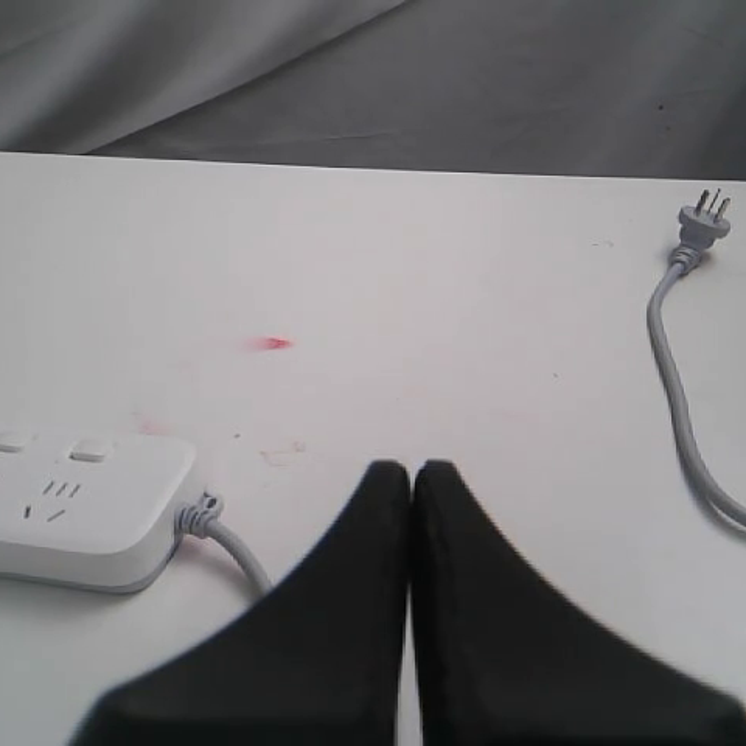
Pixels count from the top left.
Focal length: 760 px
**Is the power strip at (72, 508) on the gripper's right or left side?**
Left

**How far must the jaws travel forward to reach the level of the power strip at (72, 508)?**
17.7 cm

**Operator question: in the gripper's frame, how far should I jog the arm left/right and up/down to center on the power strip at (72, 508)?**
Left: 13.6 cm and down: 10.4 cm

